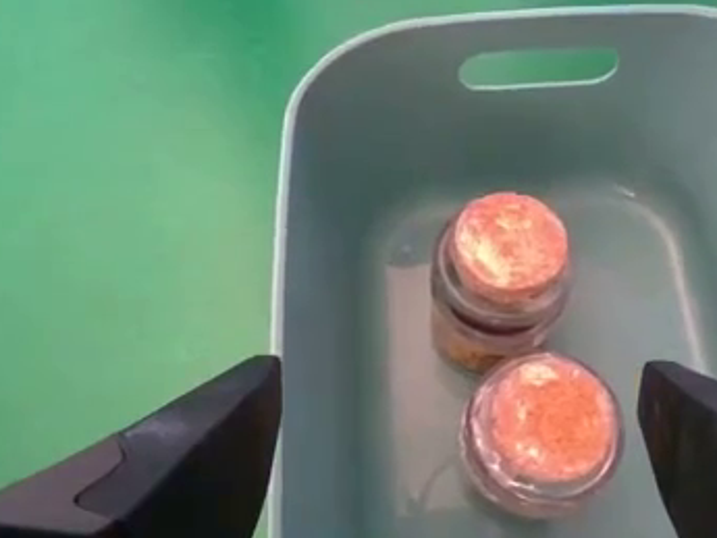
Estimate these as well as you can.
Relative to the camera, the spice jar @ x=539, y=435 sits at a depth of 15.9 centimeters.
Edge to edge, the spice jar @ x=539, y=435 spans 3.7 centimeters.
